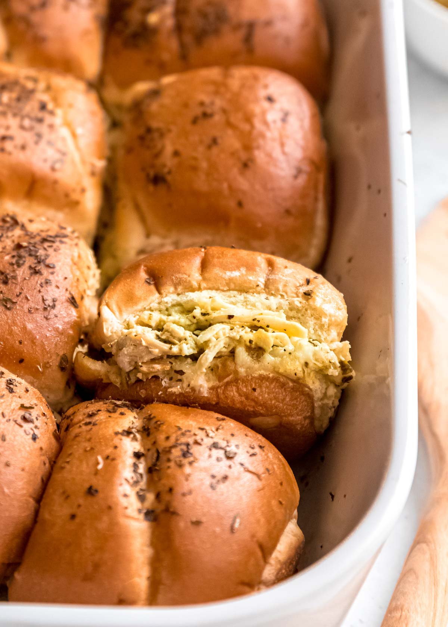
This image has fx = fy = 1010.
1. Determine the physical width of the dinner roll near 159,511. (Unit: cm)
5.9 cm
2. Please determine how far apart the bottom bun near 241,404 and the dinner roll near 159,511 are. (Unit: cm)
3.9 cm
